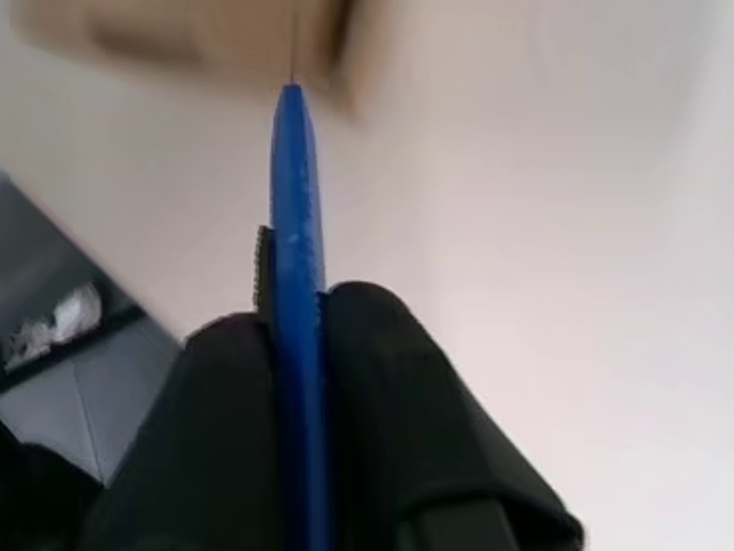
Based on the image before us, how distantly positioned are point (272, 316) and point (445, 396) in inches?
0.91

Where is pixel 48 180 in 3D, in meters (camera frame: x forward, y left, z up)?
(0.262, 0.110, 0.033)

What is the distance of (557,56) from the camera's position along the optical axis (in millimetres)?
228

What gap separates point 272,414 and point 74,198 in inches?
8.44

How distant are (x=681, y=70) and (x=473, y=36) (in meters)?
0.055

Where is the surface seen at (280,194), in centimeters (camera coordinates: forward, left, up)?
(10.3, 1.2, 1.1)

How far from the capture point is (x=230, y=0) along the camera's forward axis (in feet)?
0.645

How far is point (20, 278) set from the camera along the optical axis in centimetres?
46.8

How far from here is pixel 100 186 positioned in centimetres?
25.7

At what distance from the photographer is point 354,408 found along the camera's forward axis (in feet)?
0.233

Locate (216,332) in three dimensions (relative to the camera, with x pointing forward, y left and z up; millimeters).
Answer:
(79, 15, -6)

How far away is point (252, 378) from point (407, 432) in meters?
0.015

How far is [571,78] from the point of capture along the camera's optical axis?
0.227 metres

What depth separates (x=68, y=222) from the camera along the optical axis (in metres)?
0.261

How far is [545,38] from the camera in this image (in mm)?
228

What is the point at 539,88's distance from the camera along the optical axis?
0.751 ft

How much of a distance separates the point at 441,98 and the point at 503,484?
0.599ft
